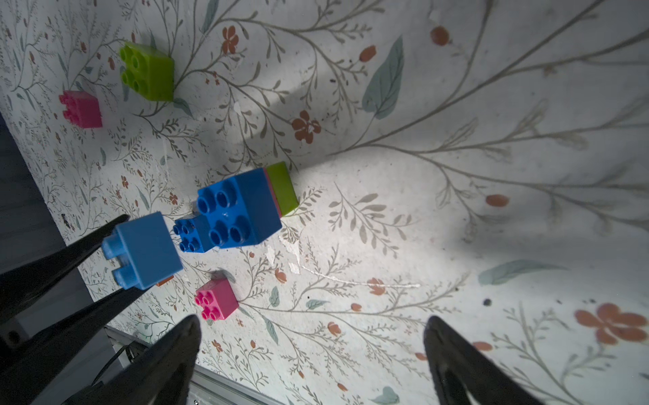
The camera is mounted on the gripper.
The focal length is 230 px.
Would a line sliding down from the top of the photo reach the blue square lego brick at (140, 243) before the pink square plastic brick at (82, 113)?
No.

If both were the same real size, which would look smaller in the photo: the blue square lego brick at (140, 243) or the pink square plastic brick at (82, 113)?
The pink square plastic brick.

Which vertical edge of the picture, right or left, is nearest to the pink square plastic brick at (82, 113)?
Left.

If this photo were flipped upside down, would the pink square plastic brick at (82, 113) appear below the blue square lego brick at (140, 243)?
Yes.

